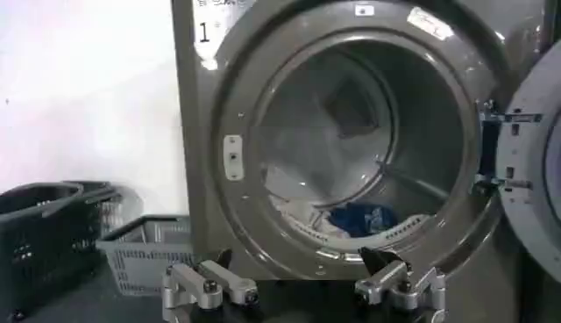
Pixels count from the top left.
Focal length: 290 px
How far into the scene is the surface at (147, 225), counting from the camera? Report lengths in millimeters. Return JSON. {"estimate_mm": 95}
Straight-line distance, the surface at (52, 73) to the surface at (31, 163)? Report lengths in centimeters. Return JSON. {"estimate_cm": 3.1}
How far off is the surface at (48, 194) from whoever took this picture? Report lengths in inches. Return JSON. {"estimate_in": 3.4}
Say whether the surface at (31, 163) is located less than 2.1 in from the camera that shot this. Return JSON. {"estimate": false}
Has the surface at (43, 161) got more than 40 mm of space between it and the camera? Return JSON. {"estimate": true}
